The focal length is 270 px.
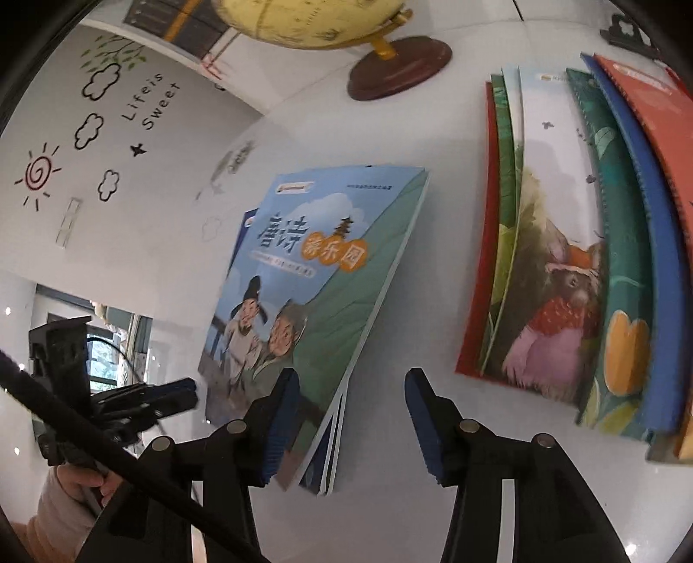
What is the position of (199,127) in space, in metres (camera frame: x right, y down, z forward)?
(-0.890, -1.064, 1.136)

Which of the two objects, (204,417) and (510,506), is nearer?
(510,506)

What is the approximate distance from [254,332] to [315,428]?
9.2cm

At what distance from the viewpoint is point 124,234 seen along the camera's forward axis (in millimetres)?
951

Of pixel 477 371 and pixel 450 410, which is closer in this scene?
pixel 450 410

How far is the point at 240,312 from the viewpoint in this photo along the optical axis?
0.703ft

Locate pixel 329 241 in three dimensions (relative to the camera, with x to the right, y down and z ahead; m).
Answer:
(-0.013, -0.043, 0.172)

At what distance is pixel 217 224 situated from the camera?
388 mm

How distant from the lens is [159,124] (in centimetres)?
95.7

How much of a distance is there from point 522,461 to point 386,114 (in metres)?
0.29

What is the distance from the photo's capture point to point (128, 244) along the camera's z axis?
97.6 centimetres

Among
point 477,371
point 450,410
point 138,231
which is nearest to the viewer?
point 450,410

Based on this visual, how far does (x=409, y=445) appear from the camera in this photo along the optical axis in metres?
0.14

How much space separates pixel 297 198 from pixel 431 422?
194 millimetres

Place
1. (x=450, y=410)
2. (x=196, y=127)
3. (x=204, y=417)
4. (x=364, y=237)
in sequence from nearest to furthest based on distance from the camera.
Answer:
1. (x=450, y=410)
2. (x=364, y=237)
3. (x=204, y=417)
4. (x=196, y=127)

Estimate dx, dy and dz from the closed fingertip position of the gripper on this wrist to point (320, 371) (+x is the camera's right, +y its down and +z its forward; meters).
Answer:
(-0.018, 0.001, 0.020)

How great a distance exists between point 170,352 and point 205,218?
260 millimetres

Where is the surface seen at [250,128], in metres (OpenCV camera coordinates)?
(-0.217, -0.389, 0.463)

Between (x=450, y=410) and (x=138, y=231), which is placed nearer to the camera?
(x=450, y=410)

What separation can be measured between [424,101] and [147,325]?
1587mm

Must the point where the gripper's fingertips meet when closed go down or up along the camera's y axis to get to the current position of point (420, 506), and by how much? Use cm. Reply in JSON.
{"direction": "down", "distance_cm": 7.9}

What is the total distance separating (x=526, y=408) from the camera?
0.10 m

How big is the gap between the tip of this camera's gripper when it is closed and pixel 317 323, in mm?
45

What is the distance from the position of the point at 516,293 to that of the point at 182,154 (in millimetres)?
1656

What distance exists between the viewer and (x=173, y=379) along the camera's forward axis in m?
0.36

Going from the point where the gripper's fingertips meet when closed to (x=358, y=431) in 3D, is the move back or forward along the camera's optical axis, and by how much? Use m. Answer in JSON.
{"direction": "forward", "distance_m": 0.027}

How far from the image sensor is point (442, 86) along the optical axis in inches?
7.22
